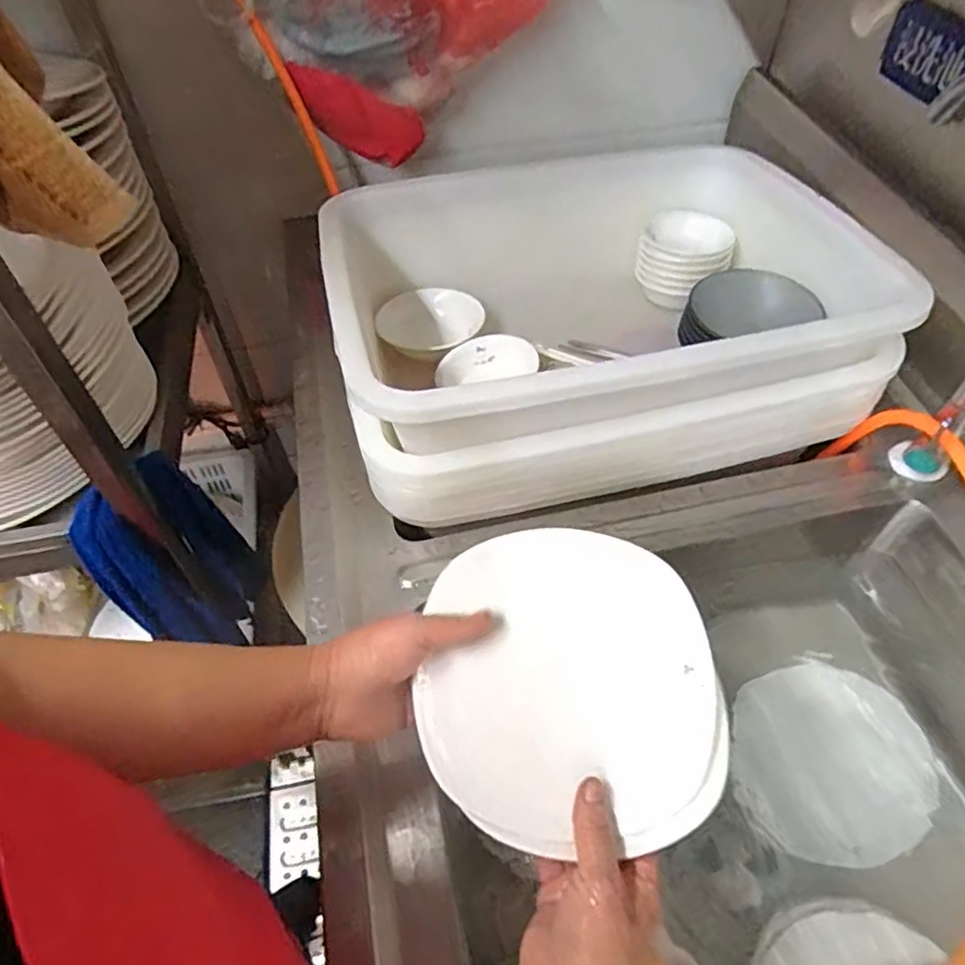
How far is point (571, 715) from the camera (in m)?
0.428
